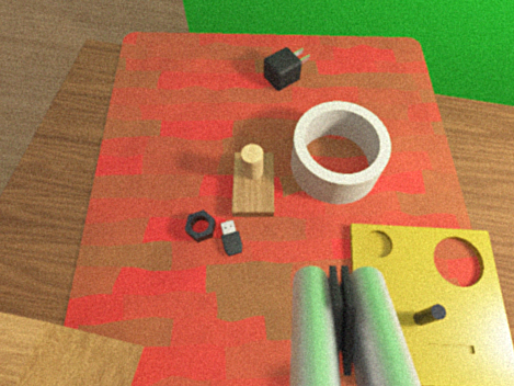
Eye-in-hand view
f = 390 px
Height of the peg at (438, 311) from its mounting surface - 4 centimetres
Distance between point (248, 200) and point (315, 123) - 11 centimetres
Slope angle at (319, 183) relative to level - 89 deg
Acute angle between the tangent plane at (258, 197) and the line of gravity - 90 deg
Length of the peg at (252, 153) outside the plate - 4 centimetres
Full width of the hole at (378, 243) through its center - 3 centimetres
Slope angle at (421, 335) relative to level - 0 deg
